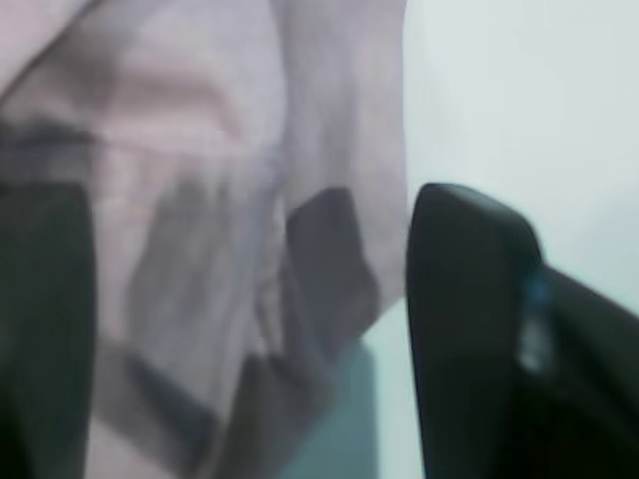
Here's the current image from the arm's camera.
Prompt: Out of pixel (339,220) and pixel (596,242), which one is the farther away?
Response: pixel (596,242)

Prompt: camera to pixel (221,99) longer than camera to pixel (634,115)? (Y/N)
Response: N

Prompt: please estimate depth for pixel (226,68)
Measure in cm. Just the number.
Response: 12.6

